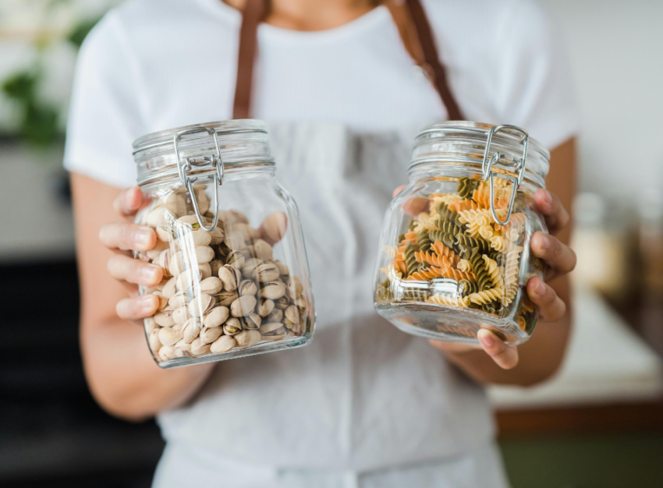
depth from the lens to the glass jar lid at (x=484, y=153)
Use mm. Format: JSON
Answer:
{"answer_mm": 520}
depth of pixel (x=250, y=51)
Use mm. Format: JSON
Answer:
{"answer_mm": 709}
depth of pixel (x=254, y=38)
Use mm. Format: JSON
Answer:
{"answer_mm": 713}
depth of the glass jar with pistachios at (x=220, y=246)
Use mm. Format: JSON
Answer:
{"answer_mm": 516}
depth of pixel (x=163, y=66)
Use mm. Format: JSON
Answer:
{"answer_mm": 715}
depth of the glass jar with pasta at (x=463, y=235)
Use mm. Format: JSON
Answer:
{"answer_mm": 502}
